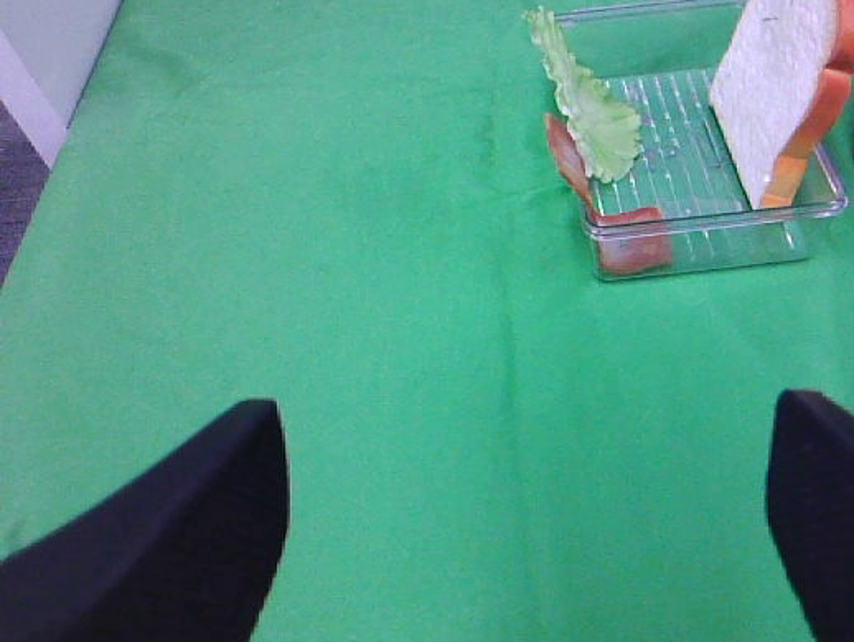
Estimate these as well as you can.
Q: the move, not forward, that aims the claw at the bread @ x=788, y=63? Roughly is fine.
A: Go 0.14 m to the right and 0.01 m up.
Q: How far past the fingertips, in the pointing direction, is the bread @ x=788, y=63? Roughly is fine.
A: 0.33 m along the approach axis.
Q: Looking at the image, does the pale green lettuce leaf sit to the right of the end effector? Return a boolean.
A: True
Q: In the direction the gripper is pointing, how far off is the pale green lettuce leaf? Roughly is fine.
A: About 0.41 m along the axis.
